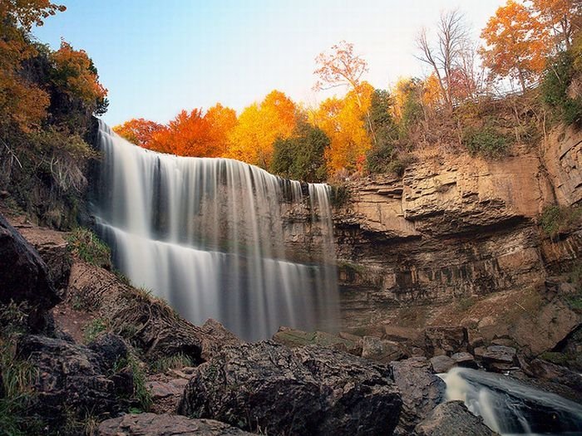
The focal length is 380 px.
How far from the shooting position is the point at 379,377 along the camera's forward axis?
4.94m

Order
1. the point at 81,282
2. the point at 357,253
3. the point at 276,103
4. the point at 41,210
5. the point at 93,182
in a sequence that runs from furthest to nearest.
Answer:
the point at 276,103 > the point at 357,253 > the point at 93,182 > the point at 41,210 > the point at 81,282

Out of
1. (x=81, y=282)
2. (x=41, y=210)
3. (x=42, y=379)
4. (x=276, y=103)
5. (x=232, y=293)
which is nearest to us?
(x=42, y=379)

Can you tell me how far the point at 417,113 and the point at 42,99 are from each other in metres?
19.7

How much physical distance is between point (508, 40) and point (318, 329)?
2185cm

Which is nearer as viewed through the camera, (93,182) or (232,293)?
(93,182)

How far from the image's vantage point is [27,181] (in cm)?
1041

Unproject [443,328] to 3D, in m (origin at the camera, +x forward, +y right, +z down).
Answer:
(15.99, 6.36, 4.61)

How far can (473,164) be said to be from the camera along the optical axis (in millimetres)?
19625

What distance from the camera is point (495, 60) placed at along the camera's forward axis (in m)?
24.9

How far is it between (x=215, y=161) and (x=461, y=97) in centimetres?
1583

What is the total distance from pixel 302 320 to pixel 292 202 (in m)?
6.43

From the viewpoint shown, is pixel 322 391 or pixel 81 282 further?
pixel 81 282

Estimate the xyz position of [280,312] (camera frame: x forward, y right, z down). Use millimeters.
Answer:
(19766, -536, 4887)

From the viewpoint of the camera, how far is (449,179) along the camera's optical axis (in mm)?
19531

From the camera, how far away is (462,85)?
83.8 feet

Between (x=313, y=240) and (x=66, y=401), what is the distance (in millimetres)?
17783

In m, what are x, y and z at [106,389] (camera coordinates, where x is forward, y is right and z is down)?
(3.69, -1.77, 1.65)

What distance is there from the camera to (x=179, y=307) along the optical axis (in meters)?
14.9

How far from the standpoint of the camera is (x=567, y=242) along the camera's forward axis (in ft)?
56.6

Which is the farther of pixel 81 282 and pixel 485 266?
pixel 485 266

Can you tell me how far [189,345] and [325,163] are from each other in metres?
18.4

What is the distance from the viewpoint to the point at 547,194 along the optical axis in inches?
736
